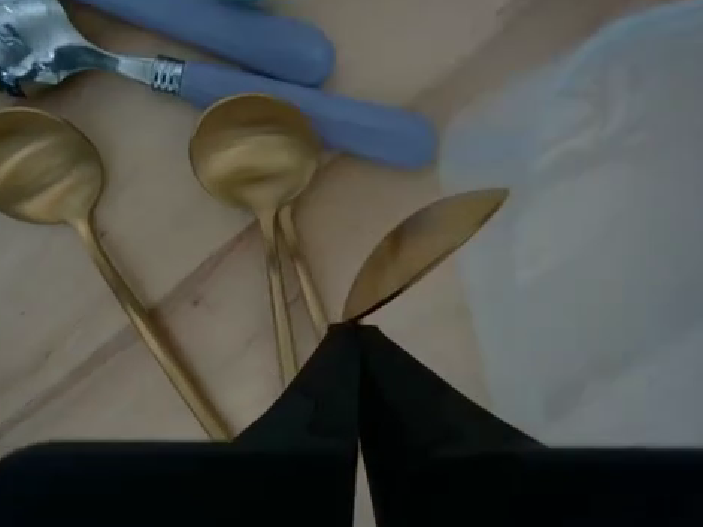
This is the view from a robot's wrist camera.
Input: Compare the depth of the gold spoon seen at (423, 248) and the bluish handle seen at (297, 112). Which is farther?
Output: The bluish handle.
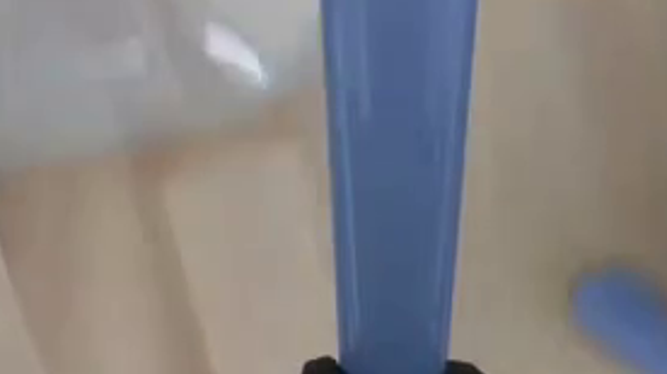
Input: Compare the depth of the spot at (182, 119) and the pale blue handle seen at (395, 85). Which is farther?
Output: The spot at (182, 119).
